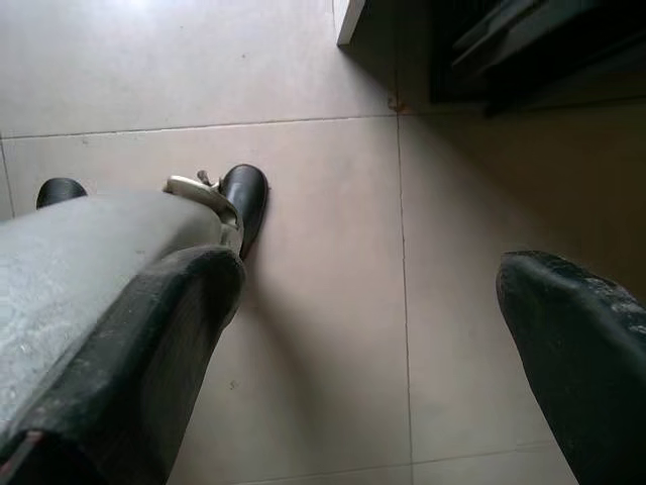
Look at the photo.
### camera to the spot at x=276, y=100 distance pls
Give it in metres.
0.605 m

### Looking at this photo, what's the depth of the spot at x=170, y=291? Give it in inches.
2.7 in

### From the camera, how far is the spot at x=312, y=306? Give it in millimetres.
652 mm

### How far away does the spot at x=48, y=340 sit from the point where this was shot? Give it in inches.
3.3 in

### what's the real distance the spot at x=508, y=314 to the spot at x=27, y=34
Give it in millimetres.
718 mm

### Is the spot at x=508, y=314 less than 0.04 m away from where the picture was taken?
no

